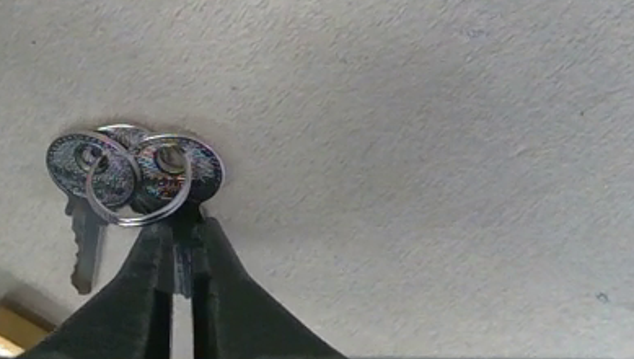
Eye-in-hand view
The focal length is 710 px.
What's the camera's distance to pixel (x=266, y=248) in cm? 15.4
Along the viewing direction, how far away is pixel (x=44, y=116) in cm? 13.3
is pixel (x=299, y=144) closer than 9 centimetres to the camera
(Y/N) N.
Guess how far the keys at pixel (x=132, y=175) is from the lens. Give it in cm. 13.9
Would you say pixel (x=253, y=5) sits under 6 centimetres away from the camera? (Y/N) N.
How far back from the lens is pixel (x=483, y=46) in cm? 13.3
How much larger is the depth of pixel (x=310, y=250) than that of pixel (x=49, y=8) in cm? 3.4
